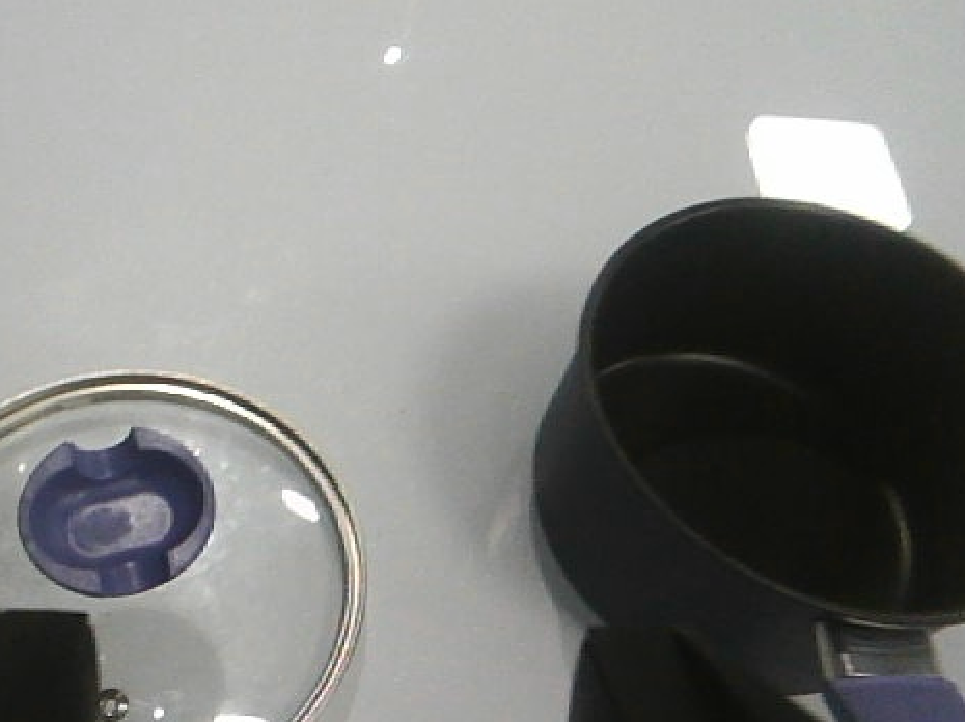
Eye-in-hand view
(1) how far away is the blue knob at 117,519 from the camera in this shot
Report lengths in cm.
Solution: 32.8cm
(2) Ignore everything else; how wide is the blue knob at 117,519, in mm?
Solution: 60mm
